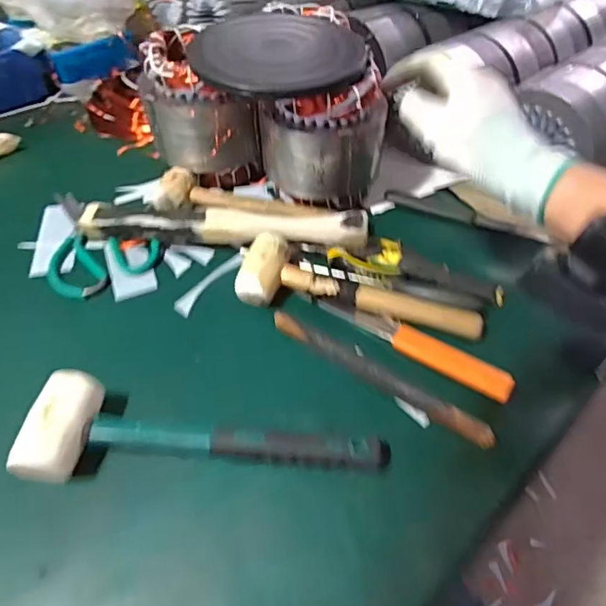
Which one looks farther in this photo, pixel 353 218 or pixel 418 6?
pixel 418 6

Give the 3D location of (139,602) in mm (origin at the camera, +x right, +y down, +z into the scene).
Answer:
(-115, 212, 363)

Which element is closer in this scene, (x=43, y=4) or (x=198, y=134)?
(x=198, y=134)

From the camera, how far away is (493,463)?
0.41 meters

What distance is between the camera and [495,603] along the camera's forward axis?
0.97 m

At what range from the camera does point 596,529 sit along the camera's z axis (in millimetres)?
1066

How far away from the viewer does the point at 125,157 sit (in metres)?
0.75

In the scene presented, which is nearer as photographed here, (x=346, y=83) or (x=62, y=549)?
(x=62, y=549)

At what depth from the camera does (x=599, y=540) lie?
105.4 centimetres

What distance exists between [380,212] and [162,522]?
1.400 ft

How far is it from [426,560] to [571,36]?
2.597ft

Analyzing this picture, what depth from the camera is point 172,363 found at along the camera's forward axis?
49.2 cm

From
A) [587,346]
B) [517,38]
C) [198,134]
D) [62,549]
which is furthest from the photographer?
[517,38]

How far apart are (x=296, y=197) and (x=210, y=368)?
0.864 ft

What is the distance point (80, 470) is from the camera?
0.42 metres

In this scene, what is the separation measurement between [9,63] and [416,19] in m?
0.62

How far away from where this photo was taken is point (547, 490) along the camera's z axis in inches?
44.78

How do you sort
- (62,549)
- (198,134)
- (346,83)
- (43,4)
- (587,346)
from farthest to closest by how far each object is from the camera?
(43,4), (198,134), (346,83), (587,346), (62,549)

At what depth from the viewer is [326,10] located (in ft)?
2.23

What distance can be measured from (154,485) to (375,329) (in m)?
0.25

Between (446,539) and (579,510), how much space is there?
94.1cm

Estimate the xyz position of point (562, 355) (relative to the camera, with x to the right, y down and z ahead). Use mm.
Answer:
(256, 51, 459)

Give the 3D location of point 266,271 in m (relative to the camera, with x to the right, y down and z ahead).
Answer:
(-0.037, -0.033, 0.512)
